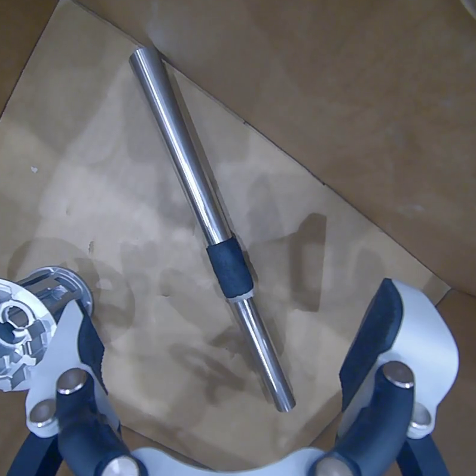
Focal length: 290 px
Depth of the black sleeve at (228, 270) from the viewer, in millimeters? 165mm
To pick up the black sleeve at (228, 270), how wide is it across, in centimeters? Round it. 2cm
